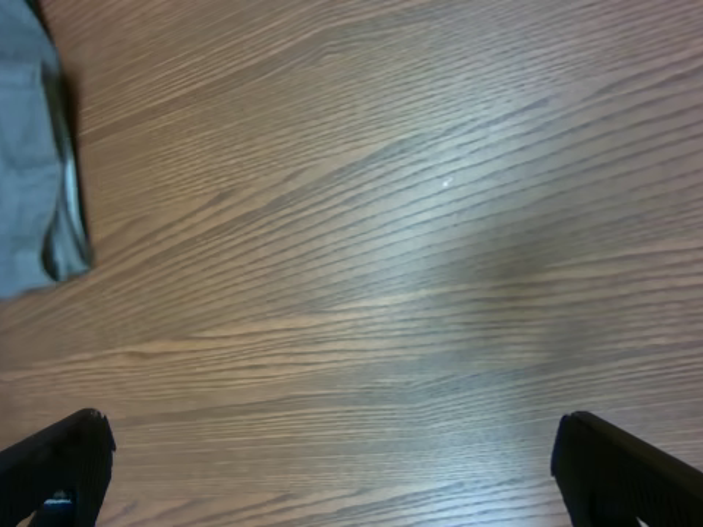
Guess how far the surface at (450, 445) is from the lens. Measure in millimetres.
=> 394 millimetres
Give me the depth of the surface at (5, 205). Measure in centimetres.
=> 45.6 centimetres
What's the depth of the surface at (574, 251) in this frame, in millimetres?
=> 353 millimetres
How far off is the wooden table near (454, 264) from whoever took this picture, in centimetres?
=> 37.6 centimetres
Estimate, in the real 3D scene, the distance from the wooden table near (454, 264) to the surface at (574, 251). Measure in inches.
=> 3.4 inches
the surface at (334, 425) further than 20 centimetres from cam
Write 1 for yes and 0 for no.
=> 1
